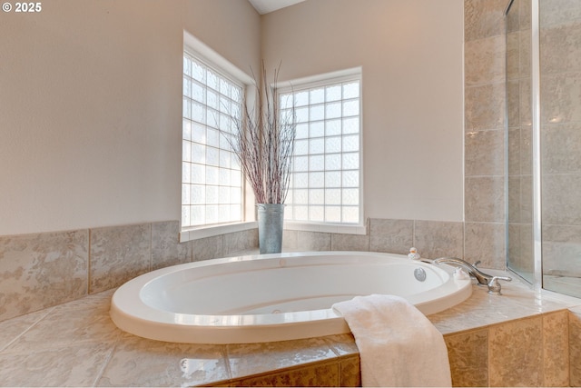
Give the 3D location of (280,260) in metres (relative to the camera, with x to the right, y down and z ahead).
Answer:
(-0.07, 0.44, 1.78)

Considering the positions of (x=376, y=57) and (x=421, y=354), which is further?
(x=376, y=57)

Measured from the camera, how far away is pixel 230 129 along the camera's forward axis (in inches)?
95.0

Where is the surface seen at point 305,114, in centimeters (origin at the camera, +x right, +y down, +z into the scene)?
(14, -77, 255)

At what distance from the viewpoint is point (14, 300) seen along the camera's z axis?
1003 mm

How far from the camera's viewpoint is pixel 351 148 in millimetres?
2338

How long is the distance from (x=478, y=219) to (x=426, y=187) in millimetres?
393

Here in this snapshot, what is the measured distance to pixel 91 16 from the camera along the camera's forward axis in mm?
1256

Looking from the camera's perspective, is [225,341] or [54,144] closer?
[225,341]

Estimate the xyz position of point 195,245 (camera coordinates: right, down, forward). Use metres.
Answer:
(-0.66, 0.36, 1.84)

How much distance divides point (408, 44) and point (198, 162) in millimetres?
1840

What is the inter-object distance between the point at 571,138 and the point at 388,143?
1.08 meters

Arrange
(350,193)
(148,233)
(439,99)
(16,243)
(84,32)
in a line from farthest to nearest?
(350,193) → (439,99) → (148,233) → (84,32) → (16,243)

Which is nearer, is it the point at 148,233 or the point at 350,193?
the point at 148,233

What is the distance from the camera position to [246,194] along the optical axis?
8.45 ft

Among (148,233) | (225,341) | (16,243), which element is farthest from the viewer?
(148,233)

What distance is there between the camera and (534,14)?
5.20ft

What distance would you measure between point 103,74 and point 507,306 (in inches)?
84.1

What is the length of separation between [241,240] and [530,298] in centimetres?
189

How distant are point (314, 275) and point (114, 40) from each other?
1778mm

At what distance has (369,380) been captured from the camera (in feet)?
2.50

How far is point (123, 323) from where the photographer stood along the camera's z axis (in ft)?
2.98

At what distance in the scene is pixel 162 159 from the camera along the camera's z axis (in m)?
1.61
